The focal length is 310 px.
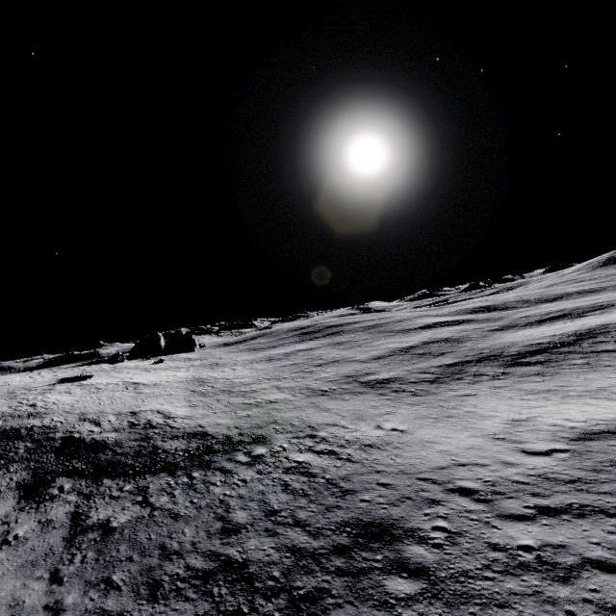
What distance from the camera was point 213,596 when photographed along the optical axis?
35.3ft

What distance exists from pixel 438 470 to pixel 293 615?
9.01 metres

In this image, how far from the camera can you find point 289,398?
3161cm

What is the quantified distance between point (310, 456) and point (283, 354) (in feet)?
164

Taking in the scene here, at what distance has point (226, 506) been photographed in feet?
51.2

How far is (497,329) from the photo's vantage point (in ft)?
166

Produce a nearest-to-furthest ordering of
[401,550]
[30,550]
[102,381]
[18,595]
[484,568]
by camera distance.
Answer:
1. [484,568]
2. [401,550]
3. [18,595]
4. [30,550]
5. [102,381]

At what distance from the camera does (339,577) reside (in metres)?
10.4

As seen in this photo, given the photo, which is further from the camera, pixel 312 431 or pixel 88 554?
pixel 312 431

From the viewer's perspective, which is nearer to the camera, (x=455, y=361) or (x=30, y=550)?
(x=30, y=550)

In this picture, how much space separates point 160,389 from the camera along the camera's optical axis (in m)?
41.2

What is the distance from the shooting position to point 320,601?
31.8 ft

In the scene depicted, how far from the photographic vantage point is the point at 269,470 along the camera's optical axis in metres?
18.3

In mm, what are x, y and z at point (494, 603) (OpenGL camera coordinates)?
(5083, -8078, -8406)

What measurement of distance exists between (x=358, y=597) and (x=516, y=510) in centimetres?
665

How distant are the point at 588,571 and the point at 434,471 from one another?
6.65 m

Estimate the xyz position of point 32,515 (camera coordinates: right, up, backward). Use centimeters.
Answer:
(-1553, -1168, -1734)

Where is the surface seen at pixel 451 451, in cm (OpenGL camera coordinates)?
(772, -772, -1652)

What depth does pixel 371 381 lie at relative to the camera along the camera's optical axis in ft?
109

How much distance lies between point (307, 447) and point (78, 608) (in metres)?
12.5

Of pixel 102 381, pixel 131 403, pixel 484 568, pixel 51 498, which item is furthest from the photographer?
pixel 102 381

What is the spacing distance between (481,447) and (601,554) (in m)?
7.34

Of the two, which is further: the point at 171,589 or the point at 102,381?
the point at 102,381
